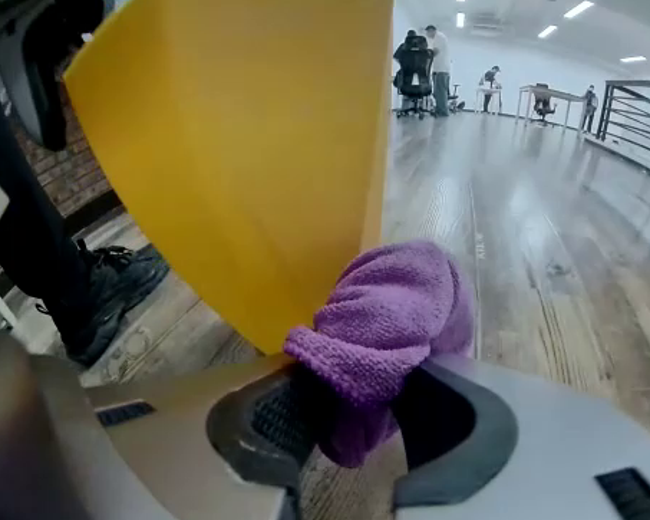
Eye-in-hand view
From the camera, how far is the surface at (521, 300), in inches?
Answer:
9.2 inches
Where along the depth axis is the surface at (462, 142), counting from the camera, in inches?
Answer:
42.4 inches
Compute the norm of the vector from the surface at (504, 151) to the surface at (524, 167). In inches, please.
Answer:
13.4 inches
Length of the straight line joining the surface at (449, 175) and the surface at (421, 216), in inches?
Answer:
13.1 inches
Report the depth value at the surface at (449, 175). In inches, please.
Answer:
24.8 inches
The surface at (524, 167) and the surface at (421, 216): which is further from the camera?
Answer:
The surface at (524, 167)
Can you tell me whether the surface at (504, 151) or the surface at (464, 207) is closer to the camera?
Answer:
The surface at (464, 207)
